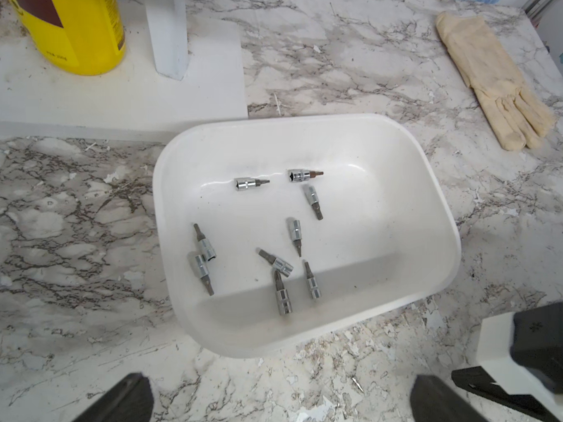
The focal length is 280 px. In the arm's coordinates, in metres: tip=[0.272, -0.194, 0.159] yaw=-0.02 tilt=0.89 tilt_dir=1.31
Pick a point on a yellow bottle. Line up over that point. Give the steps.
Yellow bottle: pixel (68, 10)
Spot straight below the gripper: (229, 367)
Gap right in the picture ≈ -0.139 m
Gap up in the picture ≈ 0.224 m
Picture right, in the arm's axes = (cos(yaw), sin(yaw)) = (cos(-0.02), sin(-0.02)) = (1.000, -0.020)
Picture up, in the arm's axes = (-sin(yaw), cos(yaw)) = (0.020, 1.000)
Move = gap right × picture right + gap up × picture up = -0.139 × (1.000, -0.020) + 0.224 × (0.020, 1.000) = (-0.135, 0.227) m
Target = tip + move = (0.272, -0.194) + (-0.135, 0.227) = (0.137, 0.033) m
Length of the move = √((-0.135)² + 0.227²) = 0.264 m
Lined up before moving (within 0.02 m)? 0.264 ≥ 0.02, so no
